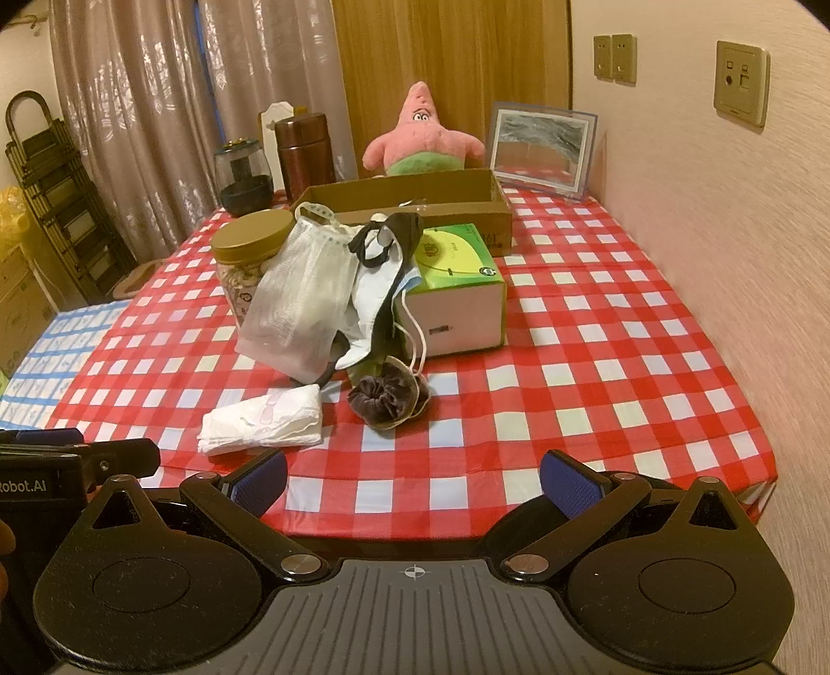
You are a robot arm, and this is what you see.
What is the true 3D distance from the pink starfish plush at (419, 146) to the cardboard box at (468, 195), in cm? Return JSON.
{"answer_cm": 13.5}
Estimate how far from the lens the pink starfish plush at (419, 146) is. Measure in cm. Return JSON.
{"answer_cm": 65.1}
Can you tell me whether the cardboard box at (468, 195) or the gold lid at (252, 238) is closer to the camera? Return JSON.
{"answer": "gold lid"}
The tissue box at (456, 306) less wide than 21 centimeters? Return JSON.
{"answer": true}
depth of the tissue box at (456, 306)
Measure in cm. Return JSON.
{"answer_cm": 33.4}
